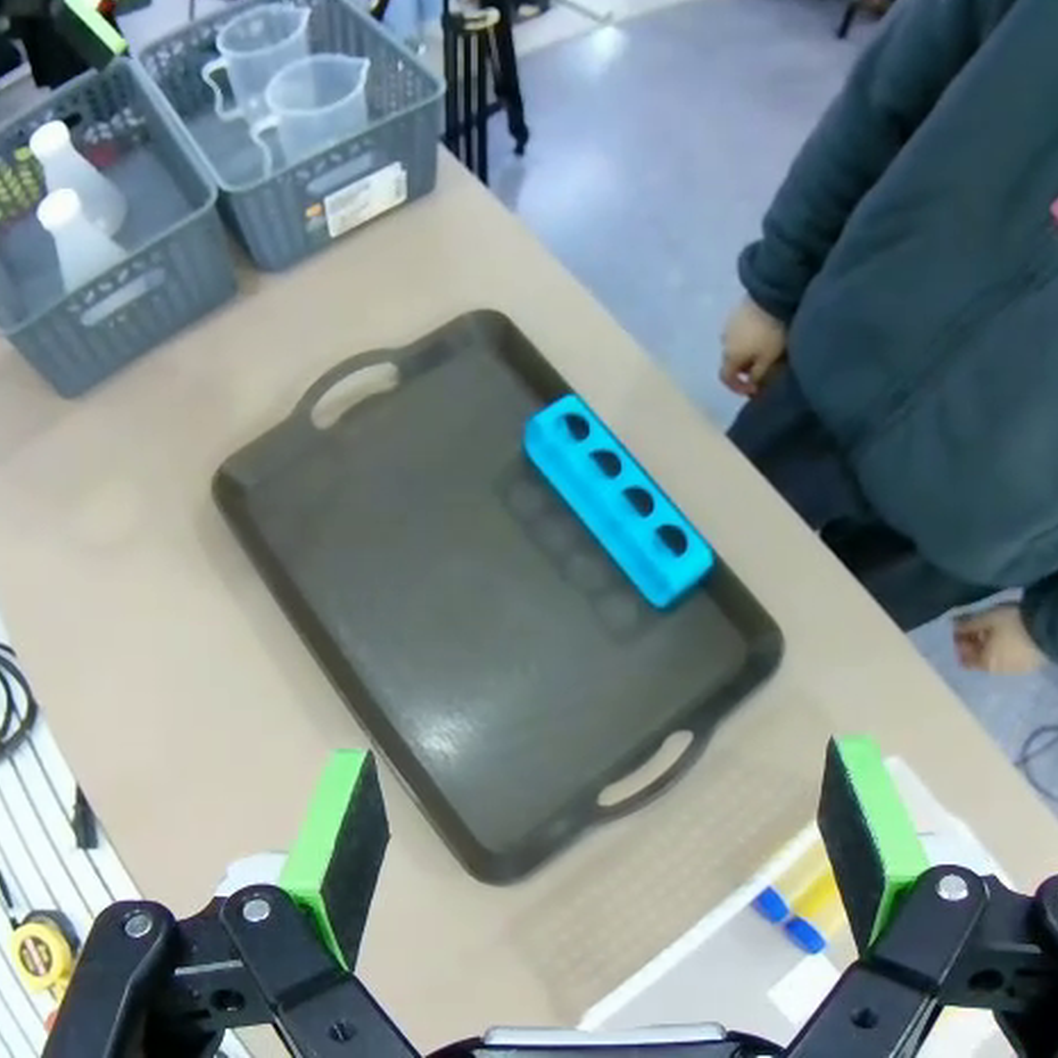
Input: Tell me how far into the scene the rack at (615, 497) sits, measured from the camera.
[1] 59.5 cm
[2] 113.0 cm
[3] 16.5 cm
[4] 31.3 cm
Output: [1] 59.5 cm
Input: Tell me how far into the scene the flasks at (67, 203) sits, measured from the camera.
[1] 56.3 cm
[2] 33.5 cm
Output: [1] 56.3 cm
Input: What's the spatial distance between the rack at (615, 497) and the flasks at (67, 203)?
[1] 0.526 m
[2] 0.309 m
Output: [1] 0.526 m
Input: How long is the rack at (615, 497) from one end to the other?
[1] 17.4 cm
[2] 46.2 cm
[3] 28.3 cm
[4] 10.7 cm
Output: [1] 17.4 cm
